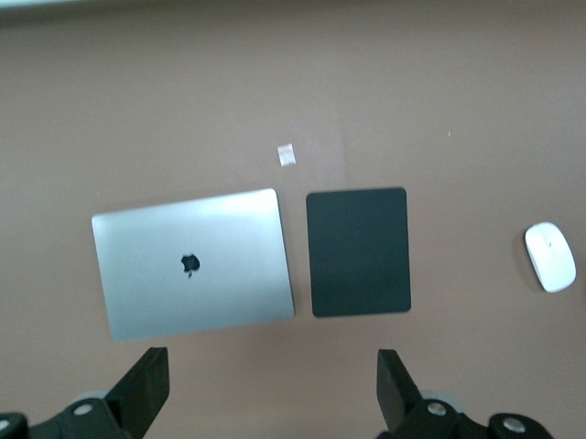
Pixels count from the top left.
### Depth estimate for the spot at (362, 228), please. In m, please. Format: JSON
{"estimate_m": 0.579}

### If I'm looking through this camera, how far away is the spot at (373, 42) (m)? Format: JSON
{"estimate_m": 0.564}

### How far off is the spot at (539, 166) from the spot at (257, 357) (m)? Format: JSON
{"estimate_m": 0.560}

